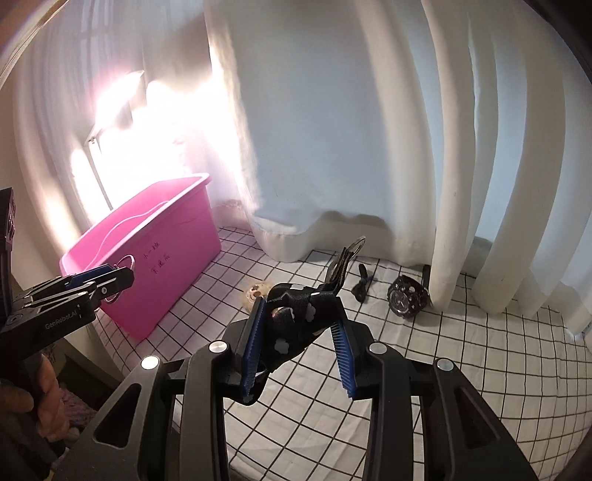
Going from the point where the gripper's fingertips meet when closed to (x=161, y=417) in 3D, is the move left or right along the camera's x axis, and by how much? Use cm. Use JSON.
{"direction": "left", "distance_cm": 4.4}

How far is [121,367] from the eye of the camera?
0.984 ft

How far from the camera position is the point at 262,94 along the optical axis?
0.276m

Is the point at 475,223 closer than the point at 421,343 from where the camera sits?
Yes

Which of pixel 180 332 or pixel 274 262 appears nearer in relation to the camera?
pixel 180 332

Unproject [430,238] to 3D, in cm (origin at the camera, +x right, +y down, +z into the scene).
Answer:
(22.0, -2.5, 33.1)

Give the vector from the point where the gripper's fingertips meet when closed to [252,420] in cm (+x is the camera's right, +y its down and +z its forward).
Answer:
(-6.0, 18.6, 10.8)

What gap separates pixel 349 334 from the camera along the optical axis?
0.086m

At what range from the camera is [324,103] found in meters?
0.308

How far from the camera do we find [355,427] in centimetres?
21.4

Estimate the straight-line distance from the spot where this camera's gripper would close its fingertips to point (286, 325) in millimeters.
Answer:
25

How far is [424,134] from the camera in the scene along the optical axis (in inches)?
8.68

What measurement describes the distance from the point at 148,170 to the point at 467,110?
2.382 ft

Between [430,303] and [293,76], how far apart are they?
1.427 ft

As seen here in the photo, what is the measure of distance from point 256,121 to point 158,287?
1.099 feet

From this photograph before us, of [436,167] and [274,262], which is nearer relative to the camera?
[436,167]

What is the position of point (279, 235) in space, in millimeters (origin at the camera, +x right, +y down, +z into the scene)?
(-35, -34, 439)

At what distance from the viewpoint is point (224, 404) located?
0.257 metres

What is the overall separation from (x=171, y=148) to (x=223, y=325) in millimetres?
404

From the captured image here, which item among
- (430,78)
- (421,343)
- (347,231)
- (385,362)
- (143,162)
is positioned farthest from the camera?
(143,162)

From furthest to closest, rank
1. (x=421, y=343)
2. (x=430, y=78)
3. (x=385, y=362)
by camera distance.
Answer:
(x=421, y=343) → (x=430, y=78) → (x=385, y=362)

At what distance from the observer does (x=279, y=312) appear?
0.349ft

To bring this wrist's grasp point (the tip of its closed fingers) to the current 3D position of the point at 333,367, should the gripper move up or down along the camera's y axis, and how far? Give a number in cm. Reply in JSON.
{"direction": "down", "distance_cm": 12.3}

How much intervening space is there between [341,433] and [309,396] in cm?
6.9

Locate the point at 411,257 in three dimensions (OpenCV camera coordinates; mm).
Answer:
(208, 9, 382)

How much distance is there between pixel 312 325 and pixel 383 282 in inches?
12.65

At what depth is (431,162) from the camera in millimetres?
243
